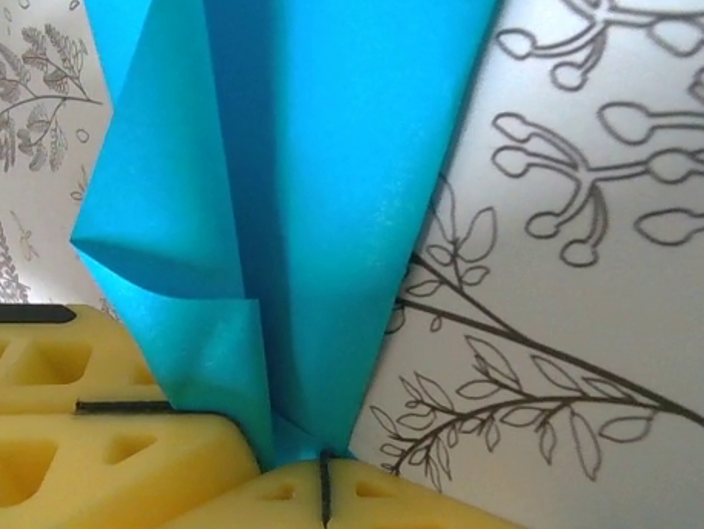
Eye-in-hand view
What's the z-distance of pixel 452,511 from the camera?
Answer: About 0.073 m.
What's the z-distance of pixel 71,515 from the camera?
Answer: About 0.065 m.
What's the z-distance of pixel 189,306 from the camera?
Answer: About 0.070 m.
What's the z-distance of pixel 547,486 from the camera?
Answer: About 0.066 m.
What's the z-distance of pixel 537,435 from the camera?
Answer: About 0.065 m.
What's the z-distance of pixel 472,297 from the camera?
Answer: About 0.066 m.
